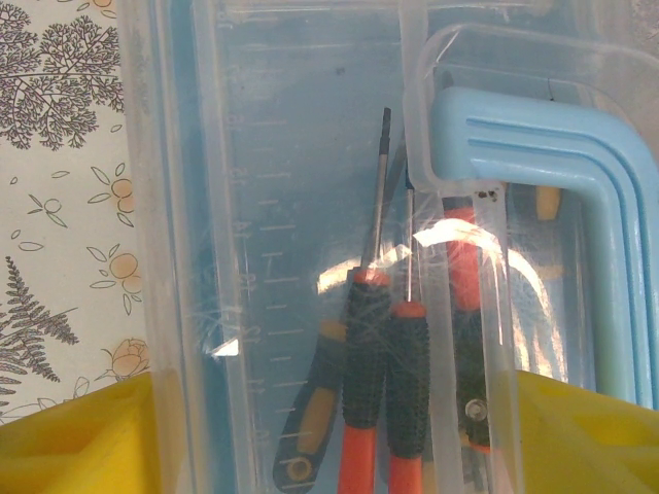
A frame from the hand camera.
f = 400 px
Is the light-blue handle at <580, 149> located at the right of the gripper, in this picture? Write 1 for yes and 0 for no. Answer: 1
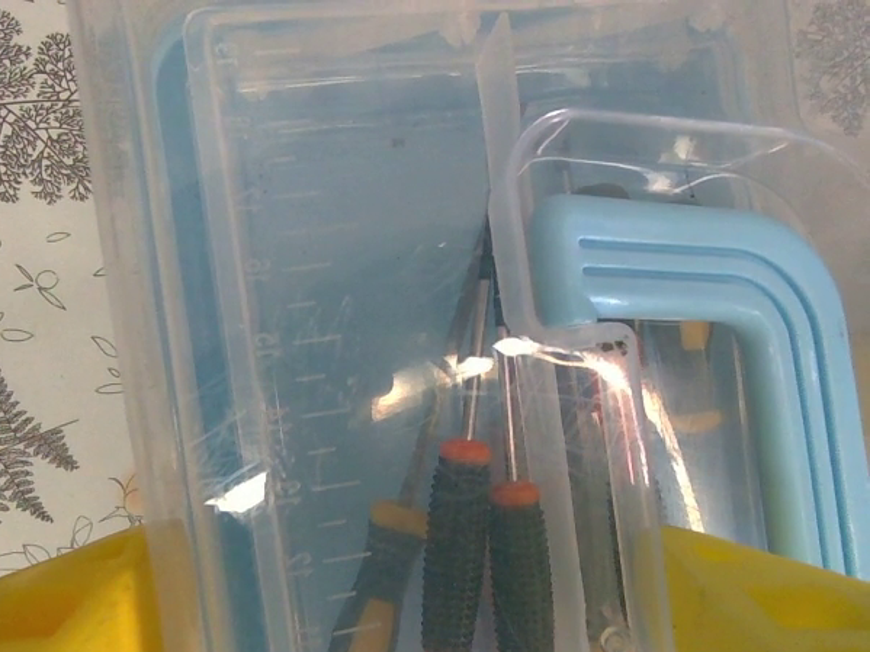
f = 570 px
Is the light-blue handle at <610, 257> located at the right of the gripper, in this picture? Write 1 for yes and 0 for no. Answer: 1
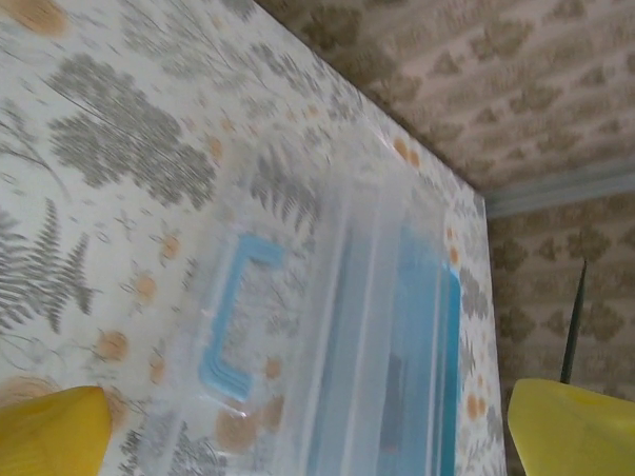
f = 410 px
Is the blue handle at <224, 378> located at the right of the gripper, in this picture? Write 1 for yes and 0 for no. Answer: 0
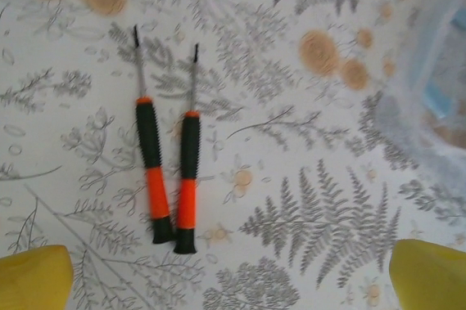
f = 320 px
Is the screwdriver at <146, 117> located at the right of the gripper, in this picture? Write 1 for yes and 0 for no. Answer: 0
